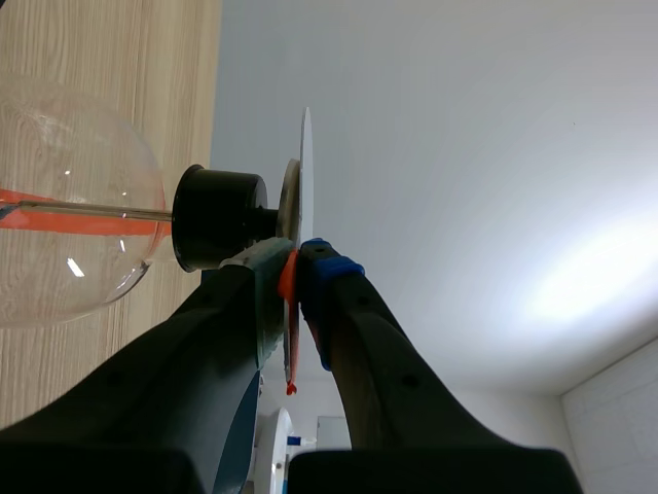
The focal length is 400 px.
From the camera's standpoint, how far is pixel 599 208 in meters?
1.324

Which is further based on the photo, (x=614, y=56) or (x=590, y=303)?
(x=590, y=303)

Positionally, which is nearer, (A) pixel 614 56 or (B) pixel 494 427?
(A) pixel 614 56

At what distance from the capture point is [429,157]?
47.72 inches

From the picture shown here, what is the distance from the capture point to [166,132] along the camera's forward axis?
14.93 inches

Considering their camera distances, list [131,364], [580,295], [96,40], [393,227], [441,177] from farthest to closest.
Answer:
1. [580,295]
2. [393,227]
3. [441,177]
4. [96,40]
5. [131,364]

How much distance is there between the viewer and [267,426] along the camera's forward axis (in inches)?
85.47

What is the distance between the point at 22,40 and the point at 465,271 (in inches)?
62.75

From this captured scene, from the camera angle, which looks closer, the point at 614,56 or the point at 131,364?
the point at 131,364

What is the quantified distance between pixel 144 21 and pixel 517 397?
286.2cm

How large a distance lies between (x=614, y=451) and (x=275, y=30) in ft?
8.367

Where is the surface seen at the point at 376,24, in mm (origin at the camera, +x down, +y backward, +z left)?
(-510, -926, -96)

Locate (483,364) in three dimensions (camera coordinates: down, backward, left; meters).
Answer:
(0.684, -2.270, -0.840)

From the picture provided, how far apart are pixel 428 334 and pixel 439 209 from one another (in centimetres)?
89.4

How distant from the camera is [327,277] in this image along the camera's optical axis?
0.102 metres

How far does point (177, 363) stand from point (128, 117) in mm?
299

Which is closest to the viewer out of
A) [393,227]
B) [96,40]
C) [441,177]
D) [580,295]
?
[96,40]

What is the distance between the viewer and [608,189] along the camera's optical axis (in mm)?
1261

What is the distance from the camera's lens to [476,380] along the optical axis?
8.032 ft

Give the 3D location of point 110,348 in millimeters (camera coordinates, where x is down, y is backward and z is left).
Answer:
(81, -310, 175)

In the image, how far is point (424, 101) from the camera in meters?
1.070

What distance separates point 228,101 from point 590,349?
6.883ft

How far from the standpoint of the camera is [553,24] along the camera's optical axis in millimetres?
909
